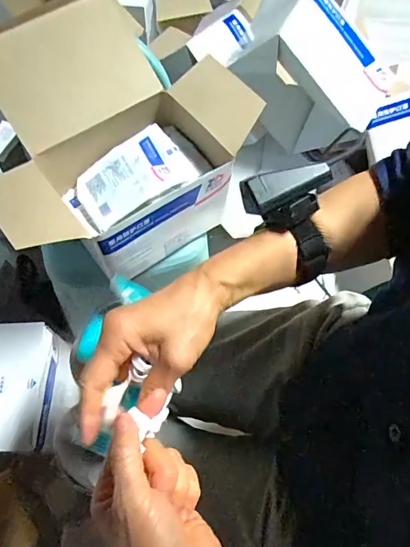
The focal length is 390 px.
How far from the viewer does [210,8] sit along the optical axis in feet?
3.805

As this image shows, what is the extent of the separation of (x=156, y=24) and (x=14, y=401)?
1.063 m

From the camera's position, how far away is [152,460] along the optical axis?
0.869 feet

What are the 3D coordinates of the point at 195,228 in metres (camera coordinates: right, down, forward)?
(-0.017, -0.082, 0.724)

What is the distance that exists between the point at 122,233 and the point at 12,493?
54.3 cm

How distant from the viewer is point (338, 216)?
33.0 cm

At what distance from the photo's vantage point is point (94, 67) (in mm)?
626

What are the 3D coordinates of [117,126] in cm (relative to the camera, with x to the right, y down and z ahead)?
(-15.1, -25.2, 68.4)

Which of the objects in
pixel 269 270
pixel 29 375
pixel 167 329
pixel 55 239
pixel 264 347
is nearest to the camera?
pixel 167 329

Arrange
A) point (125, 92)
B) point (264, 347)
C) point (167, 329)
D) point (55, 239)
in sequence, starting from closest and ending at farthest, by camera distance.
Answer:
point (167, 329)
point (264, 347)
point (55, 239)
point (125, 92)

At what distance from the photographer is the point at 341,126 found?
0.880 meters

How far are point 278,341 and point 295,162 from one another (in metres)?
0.610

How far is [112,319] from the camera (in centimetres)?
28.0

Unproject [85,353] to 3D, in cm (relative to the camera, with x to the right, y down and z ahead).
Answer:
(-11.5, 7.7, 36.5)

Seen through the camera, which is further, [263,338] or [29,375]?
[29,375]

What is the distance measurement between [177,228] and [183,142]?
15.9 centimetres

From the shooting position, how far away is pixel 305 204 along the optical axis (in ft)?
1.058

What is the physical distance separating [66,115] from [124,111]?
0.304ft

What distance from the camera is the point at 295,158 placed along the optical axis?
0.944m

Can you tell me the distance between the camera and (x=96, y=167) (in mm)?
694

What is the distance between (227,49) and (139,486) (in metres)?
0.943

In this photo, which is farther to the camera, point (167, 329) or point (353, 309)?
point (353, 309)
